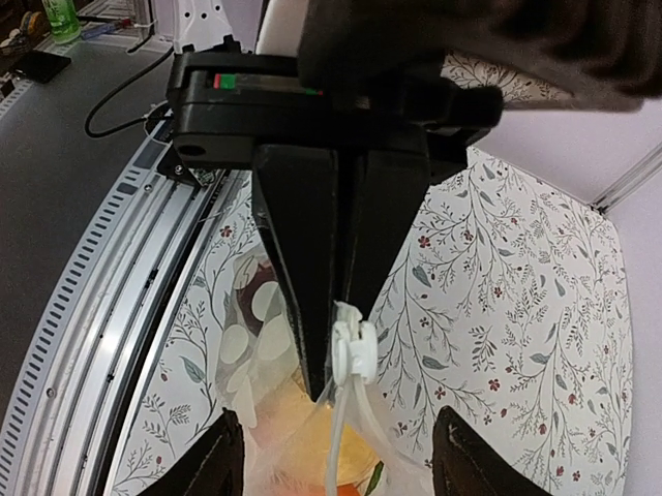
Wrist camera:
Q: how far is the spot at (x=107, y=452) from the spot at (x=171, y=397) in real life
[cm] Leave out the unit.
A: 9.7
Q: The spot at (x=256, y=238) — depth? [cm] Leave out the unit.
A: 40.9
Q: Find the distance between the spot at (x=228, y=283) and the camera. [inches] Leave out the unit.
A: 14.8
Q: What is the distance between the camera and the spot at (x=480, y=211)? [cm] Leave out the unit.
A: 50.4
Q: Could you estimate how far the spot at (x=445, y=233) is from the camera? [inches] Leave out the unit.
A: 18.5
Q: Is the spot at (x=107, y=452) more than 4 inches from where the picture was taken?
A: Yep
